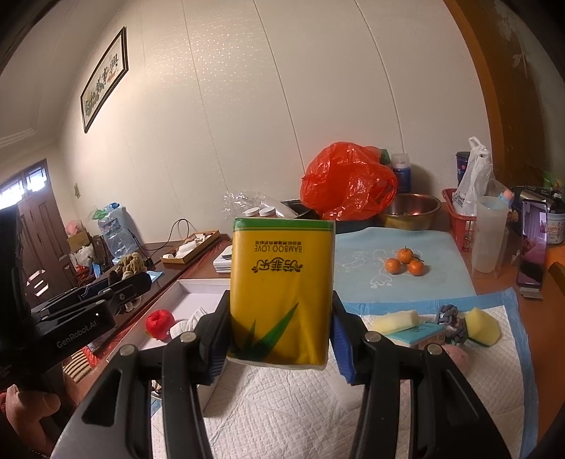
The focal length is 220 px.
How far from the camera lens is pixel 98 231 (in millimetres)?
2134

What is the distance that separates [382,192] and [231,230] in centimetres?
80.5

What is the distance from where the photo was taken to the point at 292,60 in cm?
62.1

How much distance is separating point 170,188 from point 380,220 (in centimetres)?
114.1

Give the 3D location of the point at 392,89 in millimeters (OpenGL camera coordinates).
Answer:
(385, 516, -547)

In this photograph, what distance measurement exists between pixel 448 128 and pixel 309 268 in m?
0.821

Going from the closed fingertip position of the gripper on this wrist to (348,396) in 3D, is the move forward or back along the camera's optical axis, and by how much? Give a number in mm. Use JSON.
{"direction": "forward", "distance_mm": 84}

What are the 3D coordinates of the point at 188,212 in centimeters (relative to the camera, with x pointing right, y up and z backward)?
(-53.6, 15.4, -118.6)

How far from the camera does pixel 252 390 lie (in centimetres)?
25.5

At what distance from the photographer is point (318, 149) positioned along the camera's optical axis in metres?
0.764

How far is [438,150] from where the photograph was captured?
0.576 meters

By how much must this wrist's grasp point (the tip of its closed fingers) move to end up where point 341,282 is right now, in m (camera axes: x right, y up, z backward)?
(0.127, -0.055, -0.309)

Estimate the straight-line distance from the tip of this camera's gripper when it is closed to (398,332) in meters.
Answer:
0.206

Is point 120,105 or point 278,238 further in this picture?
point 120,105

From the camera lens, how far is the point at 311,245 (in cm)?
10.1

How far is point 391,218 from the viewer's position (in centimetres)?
50.8

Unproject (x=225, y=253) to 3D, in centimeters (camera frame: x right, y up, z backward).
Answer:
(-15.0, -4.1, -57.9)

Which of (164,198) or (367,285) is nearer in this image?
(367,285)

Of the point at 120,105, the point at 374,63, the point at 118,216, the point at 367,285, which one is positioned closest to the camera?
the point at 367,285

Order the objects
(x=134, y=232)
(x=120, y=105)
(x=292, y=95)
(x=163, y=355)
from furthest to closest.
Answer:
(x=134, y=232), (x=120, y=105), (x=292, y=95), (x=163, y=355)

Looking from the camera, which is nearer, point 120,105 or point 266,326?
point 266,326

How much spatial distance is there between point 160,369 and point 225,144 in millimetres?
985

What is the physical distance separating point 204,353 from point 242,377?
0.887 feet

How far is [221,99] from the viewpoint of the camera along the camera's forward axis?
79.7 centimetres

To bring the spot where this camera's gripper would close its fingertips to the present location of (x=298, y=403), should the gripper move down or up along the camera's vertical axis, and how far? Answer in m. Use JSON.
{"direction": "down", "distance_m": 0.177}

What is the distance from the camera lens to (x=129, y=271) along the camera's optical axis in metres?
0.160

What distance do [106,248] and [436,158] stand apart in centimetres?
303.0
